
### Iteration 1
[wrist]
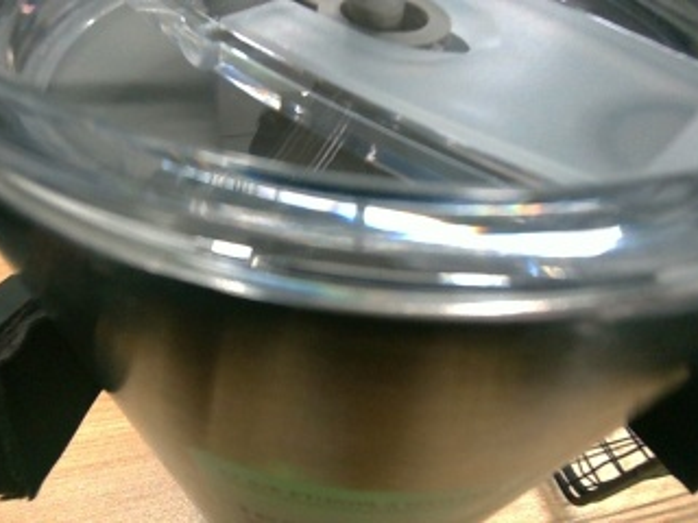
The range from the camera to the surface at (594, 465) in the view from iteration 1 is eighteen centimetres.
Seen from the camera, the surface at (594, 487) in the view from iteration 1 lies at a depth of seventeen centimetres.

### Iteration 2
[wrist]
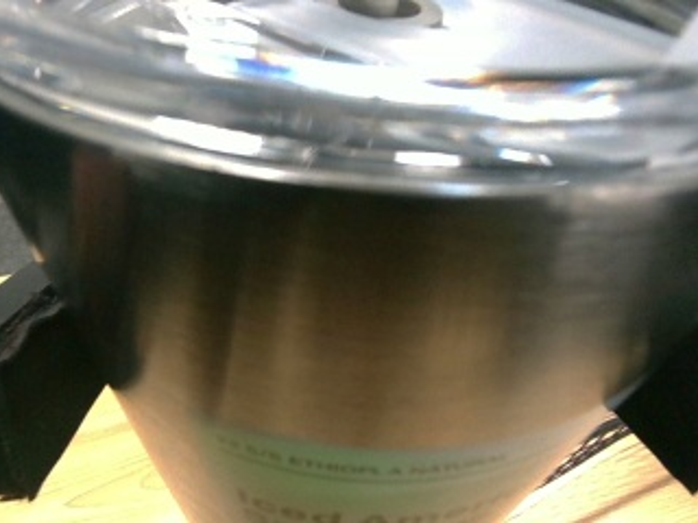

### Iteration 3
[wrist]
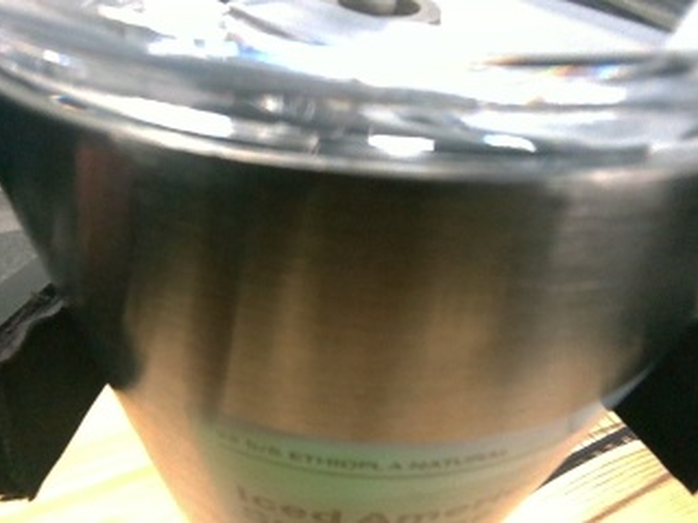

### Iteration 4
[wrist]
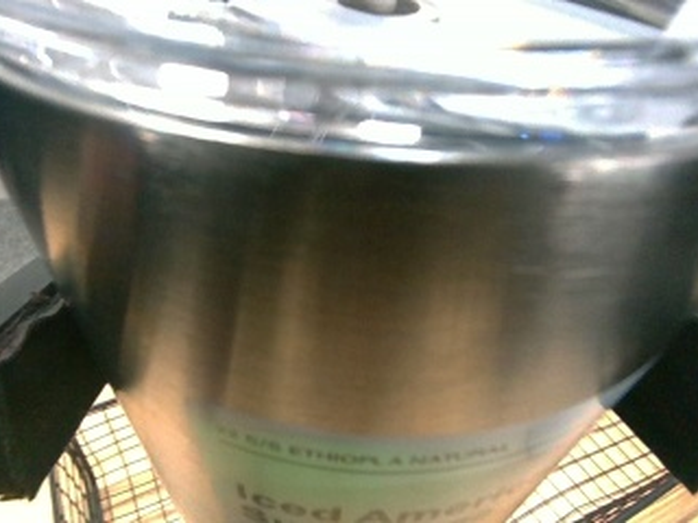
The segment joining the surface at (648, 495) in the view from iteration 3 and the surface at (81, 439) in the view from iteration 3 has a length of thirty-nine centimetres.

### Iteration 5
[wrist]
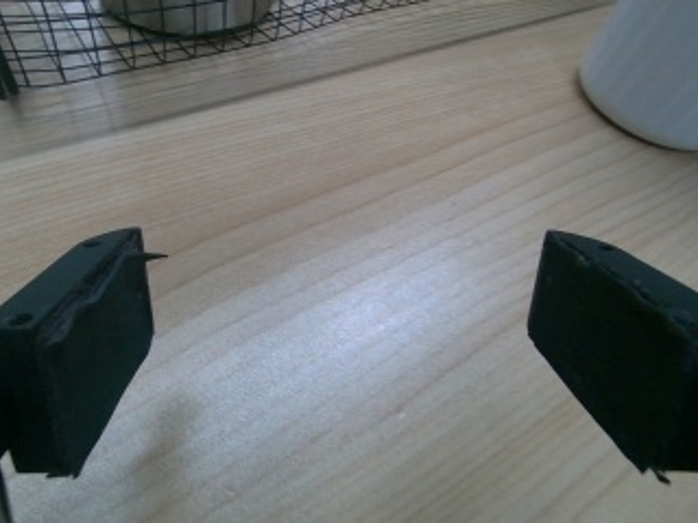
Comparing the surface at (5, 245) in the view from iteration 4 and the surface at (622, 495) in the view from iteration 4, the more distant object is the surface at (5, 245) in the view from iteration 4.
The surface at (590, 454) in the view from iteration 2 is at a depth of thirty-one centimetres.
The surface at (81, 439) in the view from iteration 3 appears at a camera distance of thirty-two centimetres.
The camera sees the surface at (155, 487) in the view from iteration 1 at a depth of sixteen centimetres.
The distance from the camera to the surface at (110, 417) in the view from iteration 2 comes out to twenty-nine centimetres.
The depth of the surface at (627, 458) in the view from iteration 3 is thirty-six centimetres.
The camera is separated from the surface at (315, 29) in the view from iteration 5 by twenty-four centimetres.
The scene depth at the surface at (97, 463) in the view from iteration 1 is seventeen centimetres.
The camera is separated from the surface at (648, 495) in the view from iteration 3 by thirty-four centimetres.
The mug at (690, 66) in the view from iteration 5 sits twenty centimetres from the camera.
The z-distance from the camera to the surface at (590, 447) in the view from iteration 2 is thirty-two centimetres.
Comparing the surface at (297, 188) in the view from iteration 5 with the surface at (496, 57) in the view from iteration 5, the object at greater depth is the surface at (496, 57) in the view from iteration 5.
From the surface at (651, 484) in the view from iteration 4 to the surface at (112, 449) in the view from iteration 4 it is thirty-four centimetres.
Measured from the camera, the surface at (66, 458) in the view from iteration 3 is thirty centimetres away.
